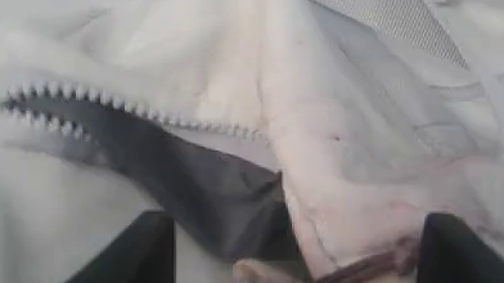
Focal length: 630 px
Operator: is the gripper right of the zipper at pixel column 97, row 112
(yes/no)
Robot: Yes.
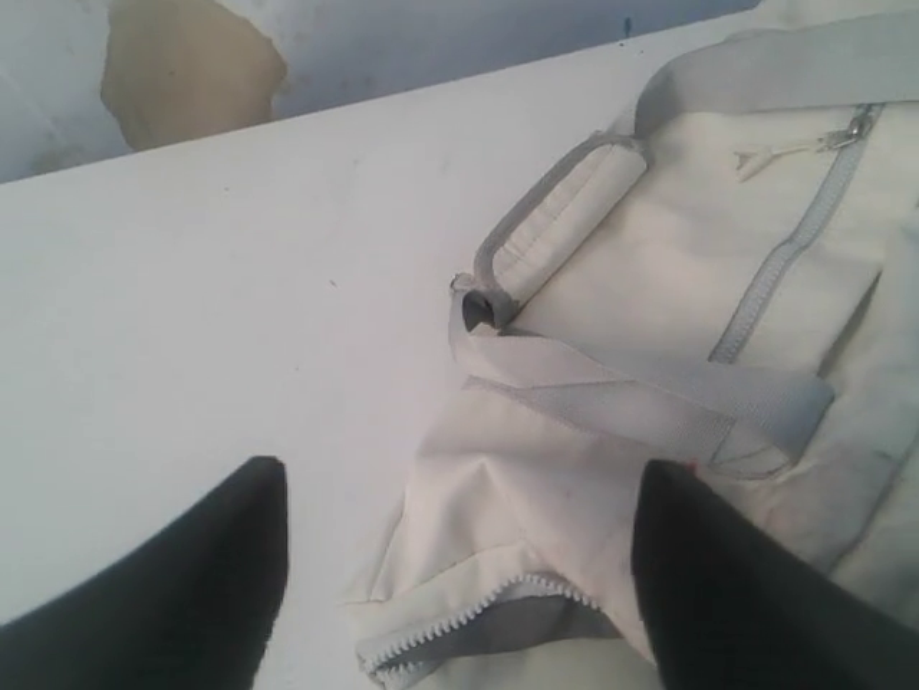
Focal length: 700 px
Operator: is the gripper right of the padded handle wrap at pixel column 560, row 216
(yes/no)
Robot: No.
